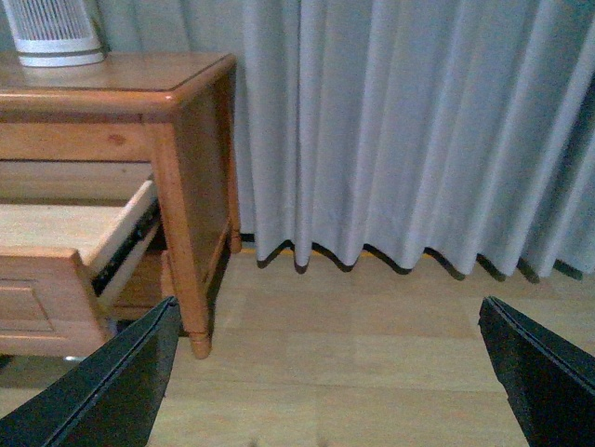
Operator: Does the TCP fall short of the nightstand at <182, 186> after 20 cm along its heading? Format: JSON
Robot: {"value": true}
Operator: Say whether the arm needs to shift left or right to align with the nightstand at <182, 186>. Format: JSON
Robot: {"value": "left"}
